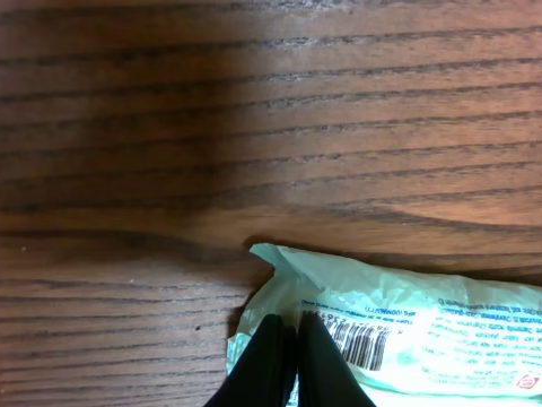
[request] Should the hand be moved left or right to match up with the printed barcode located at (361, 341)? Format: JSON
[reply] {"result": "right"}
